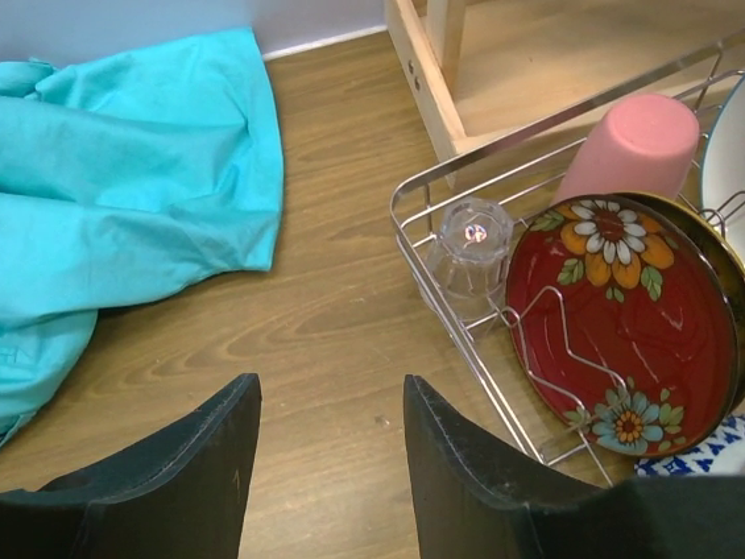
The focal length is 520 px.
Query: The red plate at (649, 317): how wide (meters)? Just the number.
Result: 0.154
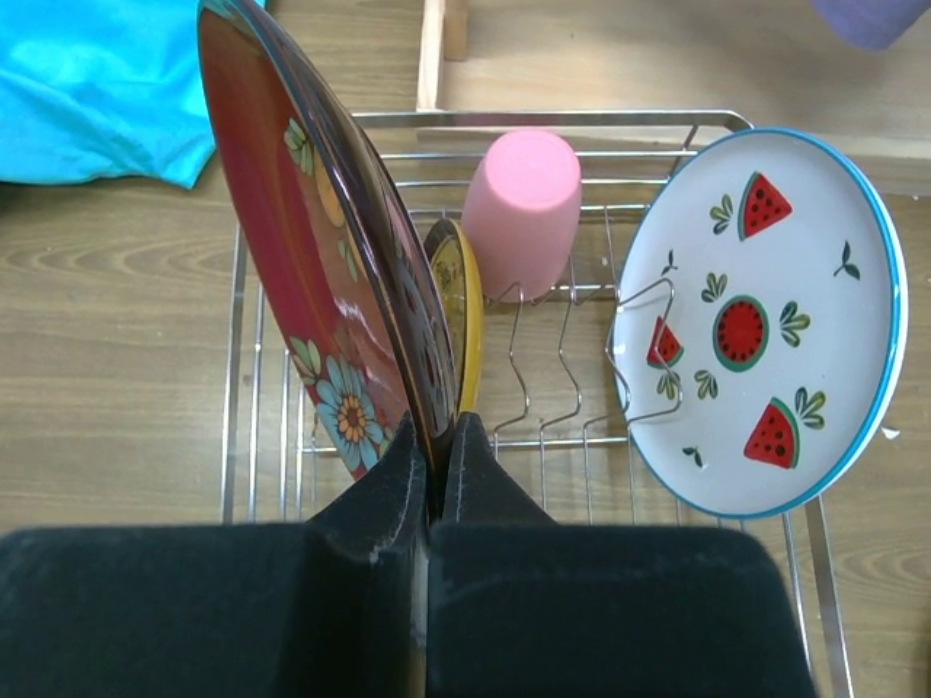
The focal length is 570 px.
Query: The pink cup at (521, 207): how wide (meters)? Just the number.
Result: 0.063
